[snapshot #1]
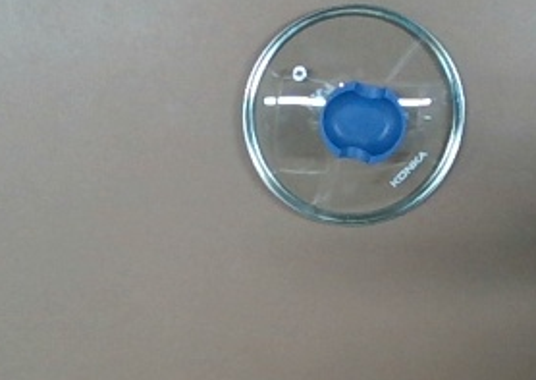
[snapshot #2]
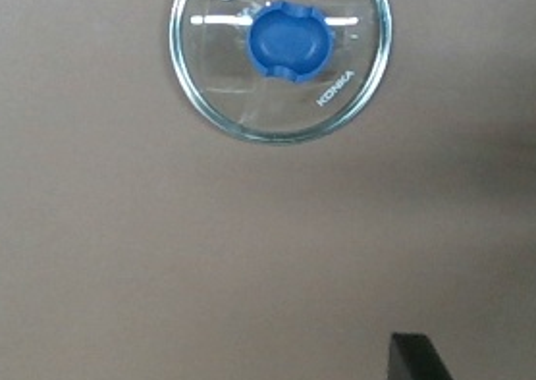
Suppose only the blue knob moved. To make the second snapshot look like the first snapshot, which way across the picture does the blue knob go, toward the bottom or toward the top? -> toward the bottom
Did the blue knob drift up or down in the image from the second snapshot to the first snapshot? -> down
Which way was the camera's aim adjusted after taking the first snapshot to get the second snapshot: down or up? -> down
